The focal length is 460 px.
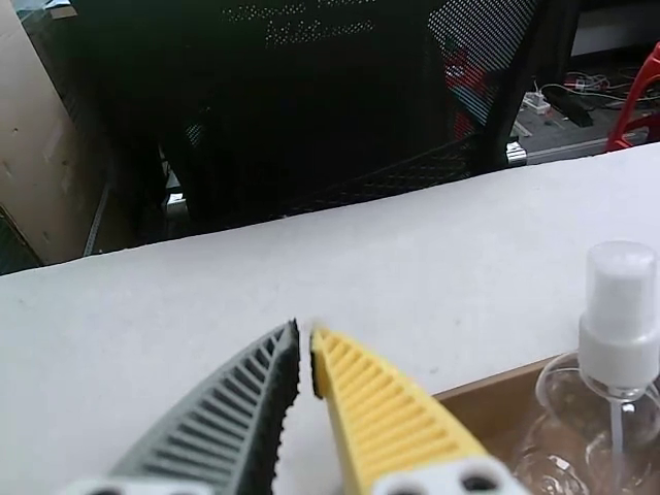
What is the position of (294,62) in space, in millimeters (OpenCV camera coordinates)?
(-42, -211, 527)

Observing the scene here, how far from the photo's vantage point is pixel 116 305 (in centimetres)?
39.1

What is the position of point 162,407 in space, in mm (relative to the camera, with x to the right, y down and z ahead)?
(-113, 106, 311)

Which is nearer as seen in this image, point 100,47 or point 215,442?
point 215,442

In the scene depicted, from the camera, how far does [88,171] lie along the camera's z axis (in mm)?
1727

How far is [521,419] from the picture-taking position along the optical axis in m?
0.25

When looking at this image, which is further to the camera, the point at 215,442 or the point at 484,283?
the point at 484,283

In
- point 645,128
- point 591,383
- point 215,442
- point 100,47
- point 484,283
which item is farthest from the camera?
point 645,128

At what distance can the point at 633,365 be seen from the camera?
15.2 centimetres

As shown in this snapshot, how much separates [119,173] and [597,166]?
6.186 ft

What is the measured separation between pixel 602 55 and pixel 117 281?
260.0 cm

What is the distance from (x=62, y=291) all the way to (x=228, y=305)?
16.0 centimetres

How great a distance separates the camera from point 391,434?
93mm

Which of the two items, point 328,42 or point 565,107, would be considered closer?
point 328,42

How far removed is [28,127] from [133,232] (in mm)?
608

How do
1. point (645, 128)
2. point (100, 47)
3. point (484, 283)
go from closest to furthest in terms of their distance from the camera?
1. point (484, 283)
2. point (100, 47)
3. point (645, 128)

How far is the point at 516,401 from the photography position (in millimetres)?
243

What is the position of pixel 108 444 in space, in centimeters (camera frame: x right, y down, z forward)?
(-14.0, 12.4, 29.4)

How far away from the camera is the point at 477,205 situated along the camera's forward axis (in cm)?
43.4

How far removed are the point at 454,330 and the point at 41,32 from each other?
1.82 m

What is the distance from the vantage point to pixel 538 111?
6.841 ft

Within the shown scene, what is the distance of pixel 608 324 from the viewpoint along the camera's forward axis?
0.15m

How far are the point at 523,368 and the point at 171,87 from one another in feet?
1.59
